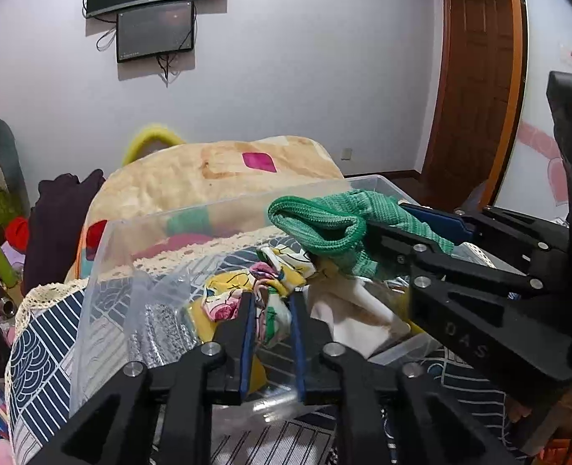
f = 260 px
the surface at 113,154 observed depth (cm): 115.4
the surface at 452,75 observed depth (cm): 147.0
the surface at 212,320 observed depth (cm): 13.4
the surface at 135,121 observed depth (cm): 111.4
